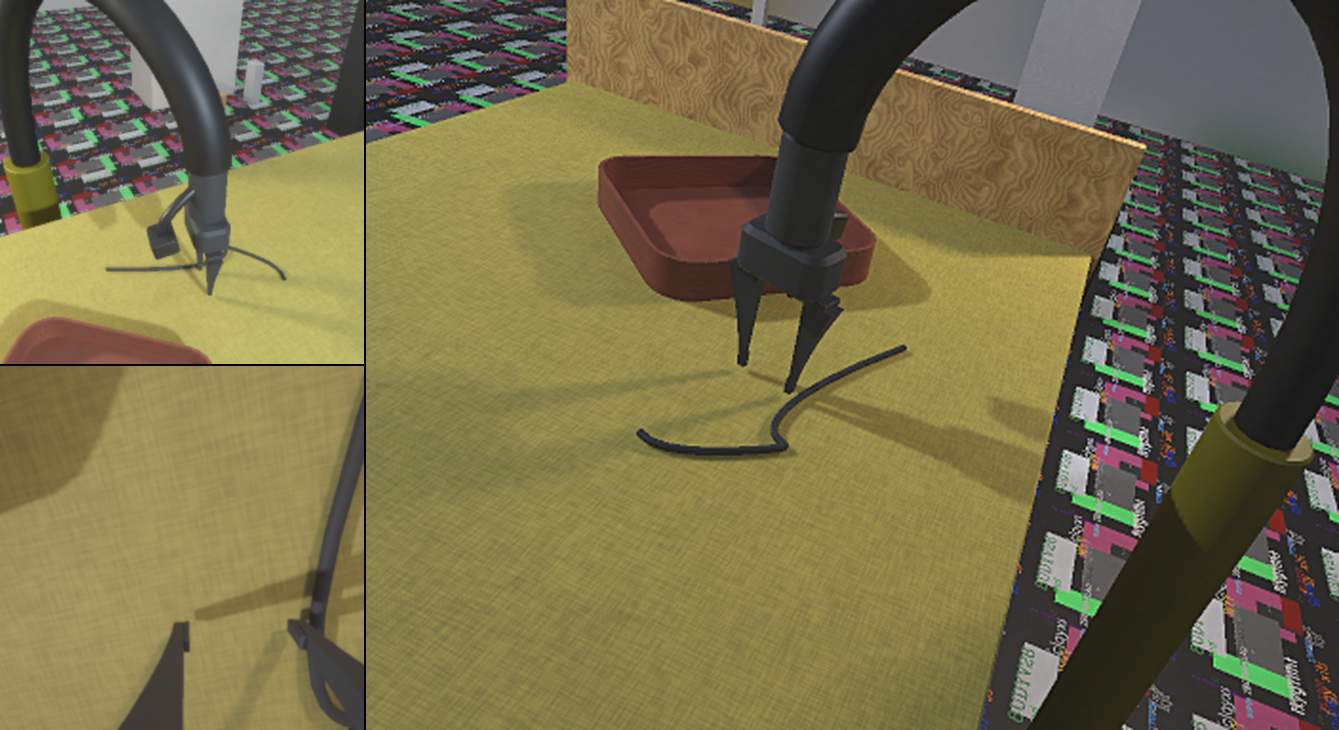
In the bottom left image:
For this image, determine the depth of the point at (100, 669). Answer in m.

approx. 0.133 m

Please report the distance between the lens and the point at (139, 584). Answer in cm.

approx. 12.1 cm

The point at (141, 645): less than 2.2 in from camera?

no

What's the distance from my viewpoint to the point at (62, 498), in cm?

approx. 11.3 cm

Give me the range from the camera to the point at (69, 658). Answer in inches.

approx. 5.2 in

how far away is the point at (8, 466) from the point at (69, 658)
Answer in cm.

approx. 9.0 cm

